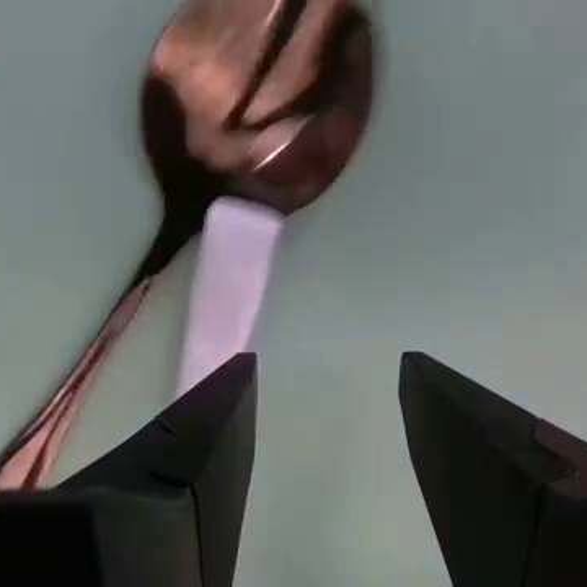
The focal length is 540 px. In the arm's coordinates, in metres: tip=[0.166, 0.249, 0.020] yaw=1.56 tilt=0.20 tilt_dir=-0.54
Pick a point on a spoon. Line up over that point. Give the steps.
Spoon: pixel (258, 80)
Going straight down, the gripper lands at: (344, 330)
Gap right in the picture: about -0.019 m
Gap up in the picture: about 0.056 m
Picture right, in the arm's axes = (cos(yaw), sin(yaw)) = (cos(1.56), sin(1.56)) = (0.011, 1.000)
Picture up, in the arm's axes = (-sin(yaw), cos(yaw)) = (-1.000, 0.011)
Move = gap right * picture right + gap up * picture up = -0.019 * (0.011, 1.000) + 0.056 * (-1.000, 0.011) = (-0.056, -0.018) m
New position = tip + move = (0.166, 0.249) + (-0.056, -0.018) = (0.110, 0.231) m
Length of the move = sqrt((-0.056)^2 + (-0.018)^2) = 0.059 m
Lined up before the move (within 0.02 m)? 0.059 >= 0.02, so no
